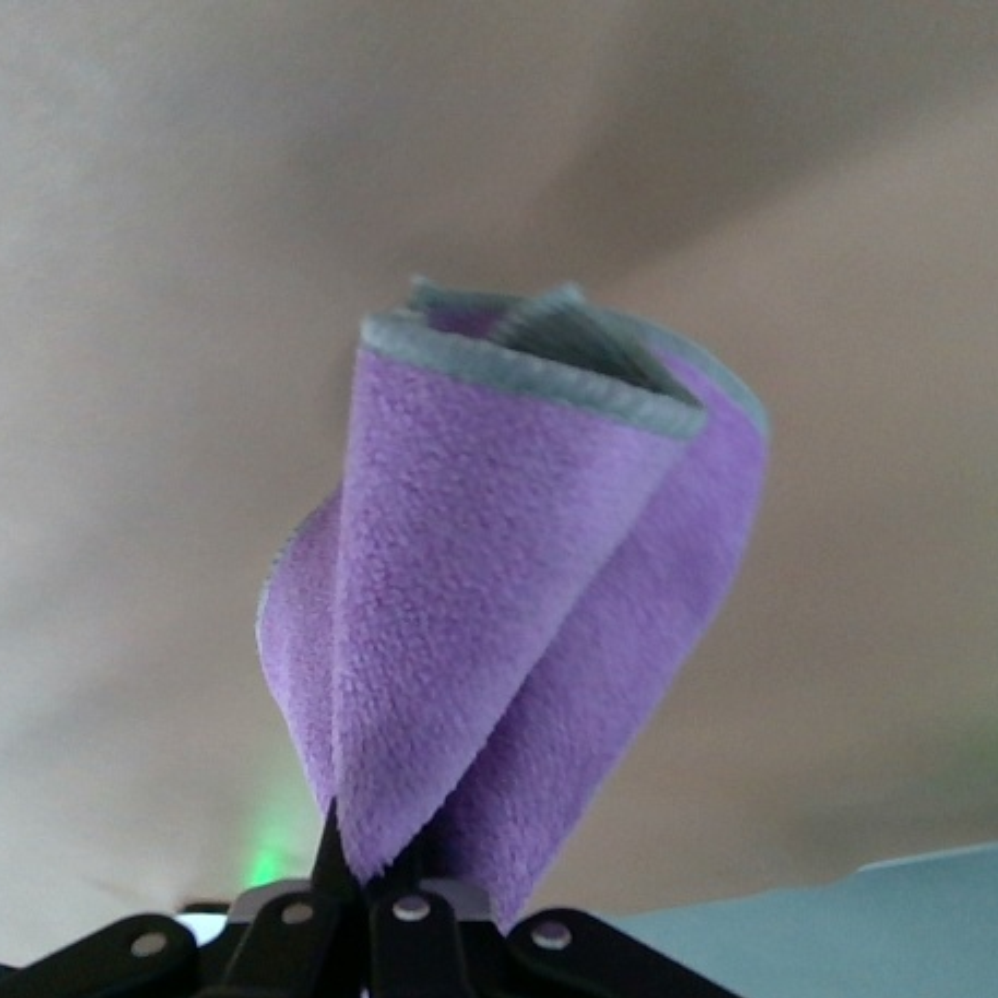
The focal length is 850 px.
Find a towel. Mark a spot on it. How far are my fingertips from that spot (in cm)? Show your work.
Where the fingertips would meet: pixel (377, 835), depth ≈ 16.4 cm
Towel: pixel (518, 562), depth ≈ 12.5 cm
Forward = object depth - fingertip depth = 12.5 - 16.4 = -3.9 cm
Right of the fingertips ≈ 2.3 cm
Down from the fingertips ≈ -5.5 cm
Total distance = √(forward² + right² + down²) = √((-3.9)² + 2.3² + (-5.5)²) = 7.1 cm
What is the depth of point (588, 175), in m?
0.291
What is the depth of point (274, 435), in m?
0.403
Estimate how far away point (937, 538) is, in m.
0.421
